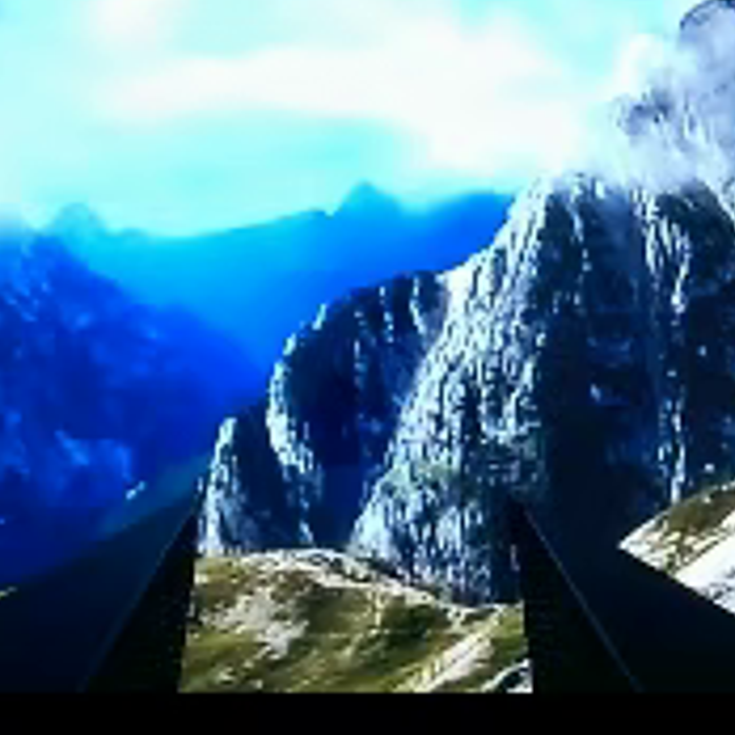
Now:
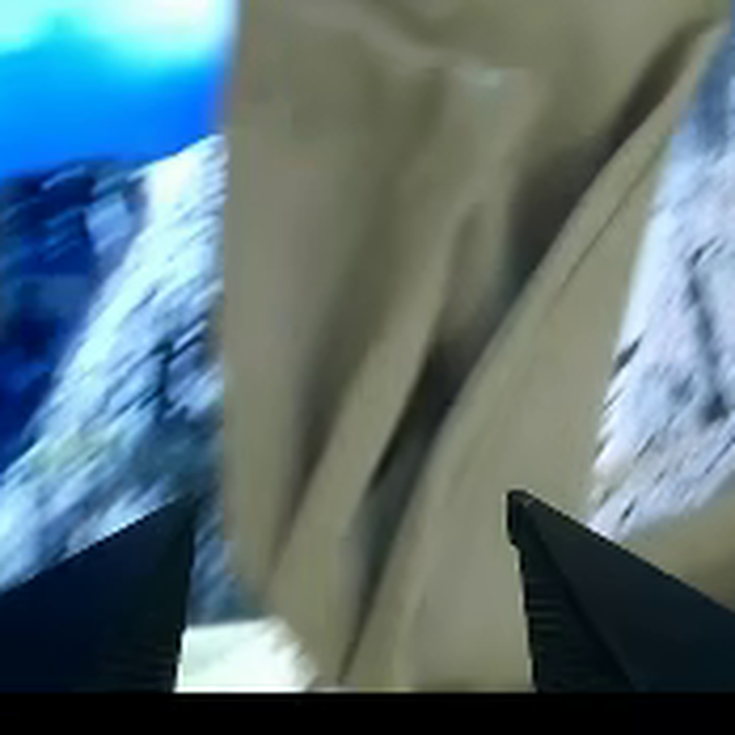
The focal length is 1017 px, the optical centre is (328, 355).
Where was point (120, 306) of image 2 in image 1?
[438, 371]
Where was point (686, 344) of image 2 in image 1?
out of view
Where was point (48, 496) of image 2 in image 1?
[401, 507]
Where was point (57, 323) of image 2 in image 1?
[397, 384]
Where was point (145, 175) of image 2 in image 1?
[445, 279]
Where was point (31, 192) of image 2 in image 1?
[372, 296]
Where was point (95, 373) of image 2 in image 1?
[426, 417]
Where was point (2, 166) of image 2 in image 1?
[352, 281]
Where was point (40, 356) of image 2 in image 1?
[388, 408]
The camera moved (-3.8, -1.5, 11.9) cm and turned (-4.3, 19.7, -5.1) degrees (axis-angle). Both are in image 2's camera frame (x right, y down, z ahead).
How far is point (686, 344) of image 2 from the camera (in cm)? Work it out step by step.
In image 1: out of view, so can't triangulate
Estimated depth ~ 35.3 cm
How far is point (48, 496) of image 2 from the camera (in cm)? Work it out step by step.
In image 1: (401, 507)
Lens distortion: small
Without the rotation = (401, 507) rotated by (4.3, -19.7, 5.1) degrees = (34, 423)
Shift in y = 423 - 496 = -73 px
Pixels from centre = 423 - 355 = 68 px
Depth = (focal length * move down - pixels from centre * move ahead) / shift = (1017 * (-1.5) - 68 * 11.9) / (-73) = (-1525.5 - 809.2) / (-73) = -2334.7 / (-73) = 32.0 cm
